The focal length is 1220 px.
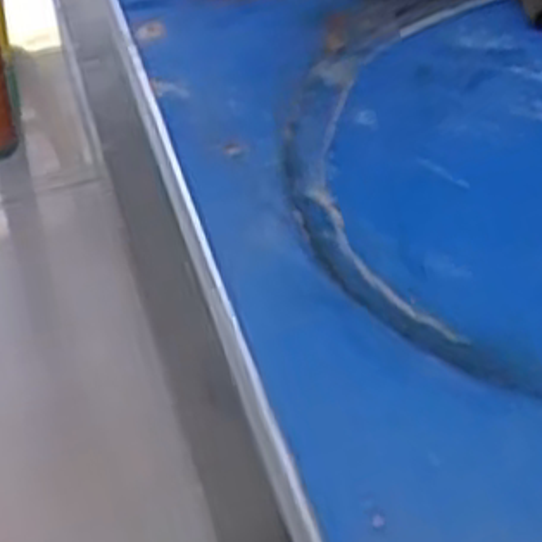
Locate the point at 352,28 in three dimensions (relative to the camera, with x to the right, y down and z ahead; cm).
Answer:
(2.8, -8.3, 41.6)

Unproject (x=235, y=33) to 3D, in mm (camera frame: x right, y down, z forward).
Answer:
(-12, -83, 426)

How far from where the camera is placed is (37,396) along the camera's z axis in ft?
4.957

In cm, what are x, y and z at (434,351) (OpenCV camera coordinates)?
(4.1, 2.0, 30.3)

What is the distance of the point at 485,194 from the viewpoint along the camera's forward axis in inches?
13.62

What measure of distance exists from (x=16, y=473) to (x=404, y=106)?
3.847 ft

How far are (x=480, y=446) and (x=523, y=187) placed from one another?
0.097 m

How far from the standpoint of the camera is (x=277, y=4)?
1.432 feet

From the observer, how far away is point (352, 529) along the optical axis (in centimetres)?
26.8

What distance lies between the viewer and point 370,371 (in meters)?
0.297

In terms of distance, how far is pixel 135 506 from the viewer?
130.3 cm

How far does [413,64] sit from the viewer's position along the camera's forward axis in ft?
1.308

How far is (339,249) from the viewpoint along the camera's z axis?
1.104 ft

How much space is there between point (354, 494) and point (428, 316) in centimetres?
5.9

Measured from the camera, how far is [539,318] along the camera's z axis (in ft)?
1.006
